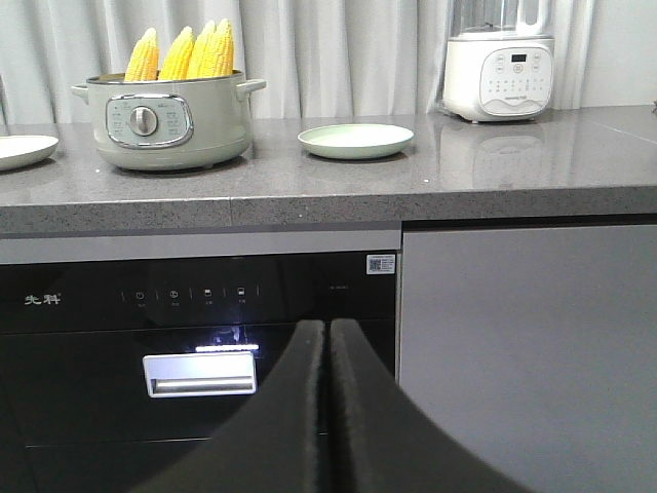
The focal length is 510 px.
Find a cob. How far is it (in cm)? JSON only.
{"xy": [142, 67], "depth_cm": 85.3}
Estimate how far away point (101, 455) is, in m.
0.842
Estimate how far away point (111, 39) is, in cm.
117.9
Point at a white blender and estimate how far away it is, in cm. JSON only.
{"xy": [500, 43], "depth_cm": 101.2}
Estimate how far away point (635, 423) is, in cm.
82.3
